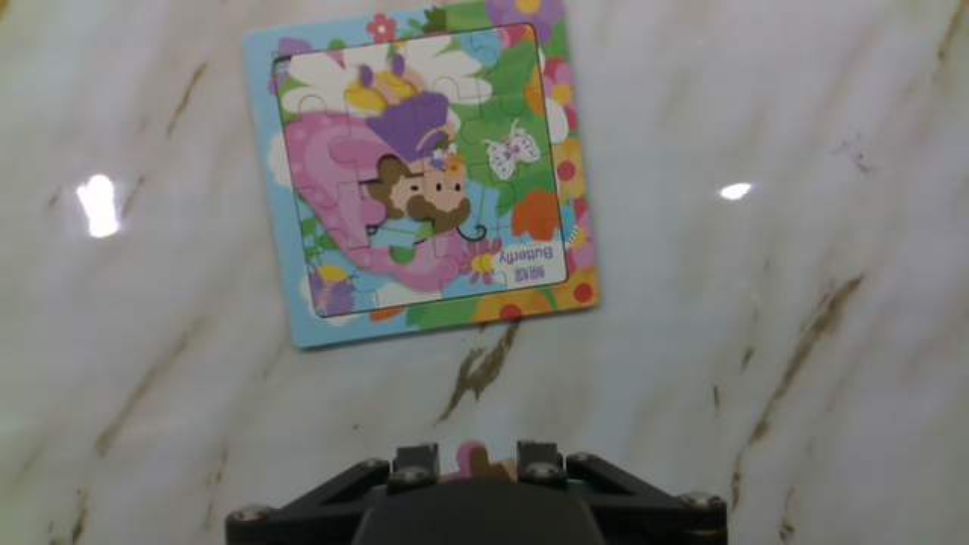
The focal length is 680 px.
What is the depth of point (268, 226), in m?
0.325
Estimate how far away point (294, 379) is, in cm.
33.1
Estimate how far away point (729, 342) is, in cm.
33.4
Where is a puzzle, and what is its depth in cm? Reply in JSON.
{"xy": [415, 100], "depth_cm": 31.7}
